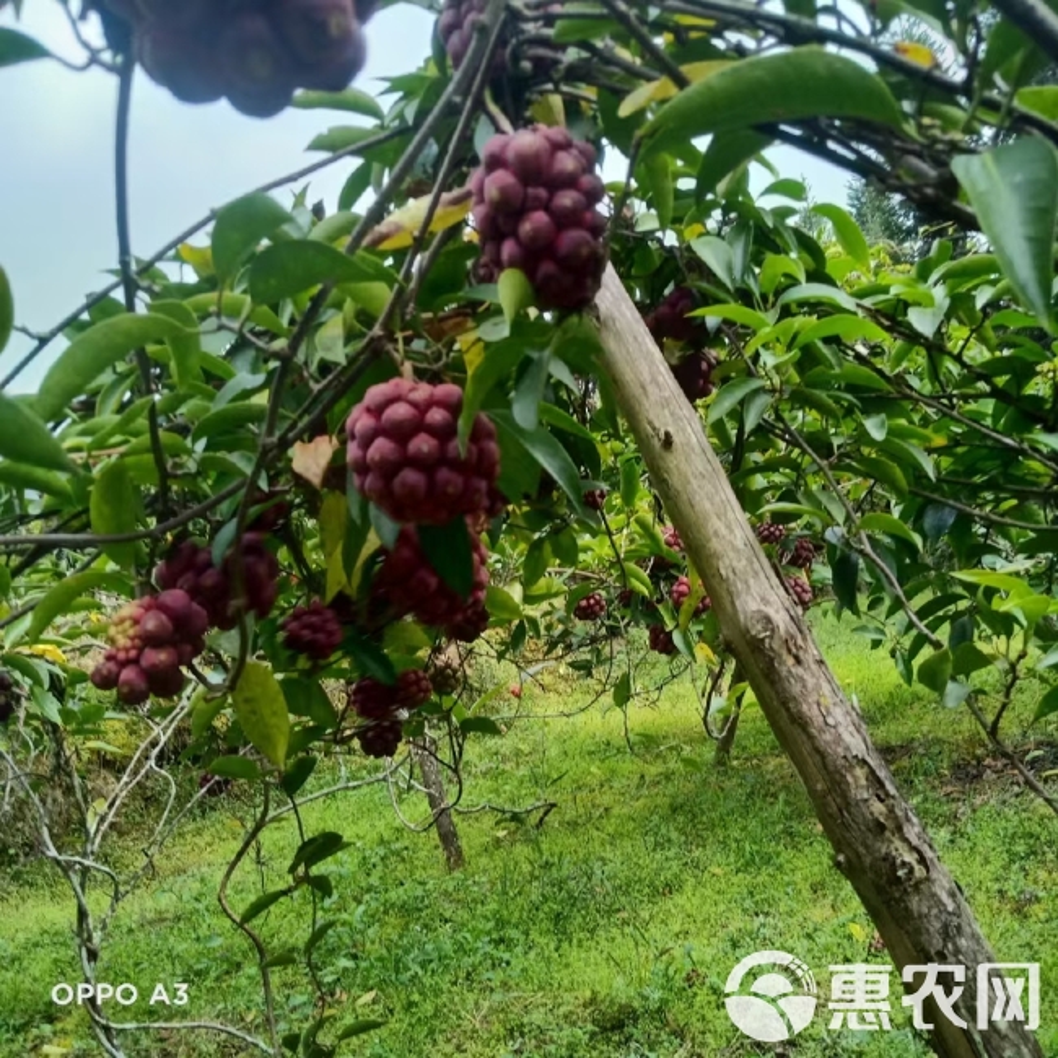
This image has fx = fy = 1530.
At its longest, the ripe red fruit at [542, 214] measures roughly 3.7 inches.
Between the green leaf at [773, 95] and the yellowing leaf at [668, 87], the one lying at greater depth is the yellowing leaf.
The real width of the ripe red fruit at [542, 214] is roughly 2.6 inches.
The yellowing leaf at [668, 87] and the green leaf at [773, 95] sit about 5.8 inches from each other.
